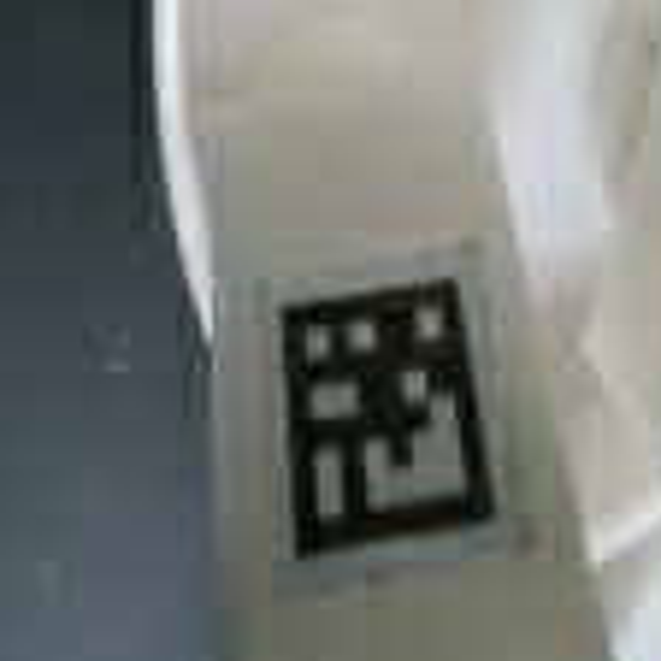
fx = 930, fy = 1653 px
Of pixel [150, 492] and pixel [610, 120], the more remote from the camera is pixel [150, 492].
The camera sees pixel [616, 534] at a depth of 14.7 centimeters.
Pixel [126, 292] lies at roughly 15.8 centimeters from the camera.
